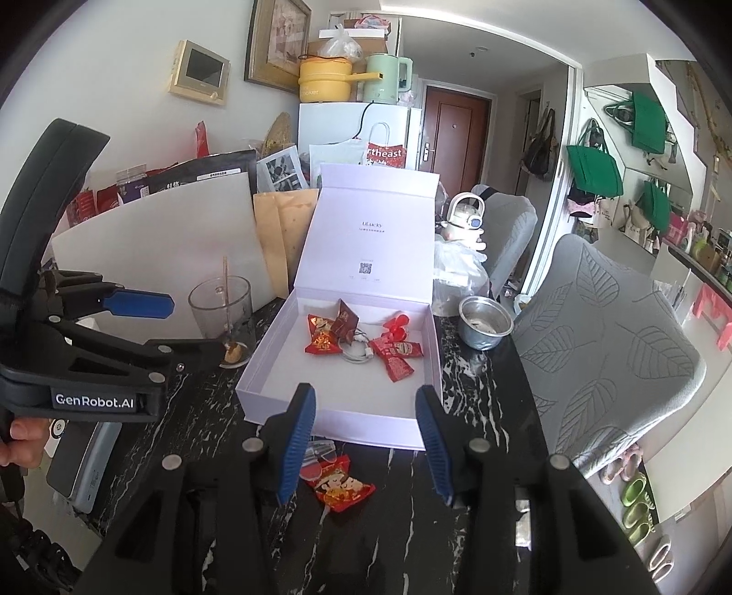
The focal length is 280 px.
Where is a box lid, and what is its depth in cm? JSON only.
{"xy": [369, 242], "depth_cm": 47.1}
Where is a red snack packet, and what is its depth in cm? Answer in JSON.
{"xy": [336, 488], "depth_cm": 22.7}
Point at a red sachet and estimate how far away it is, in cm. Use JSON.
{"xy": [344, 327], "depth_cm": 41.4}
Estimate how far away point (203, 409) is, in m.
0.306
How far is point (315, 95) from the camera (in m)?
0.868
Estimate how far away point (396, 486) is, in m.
0.256
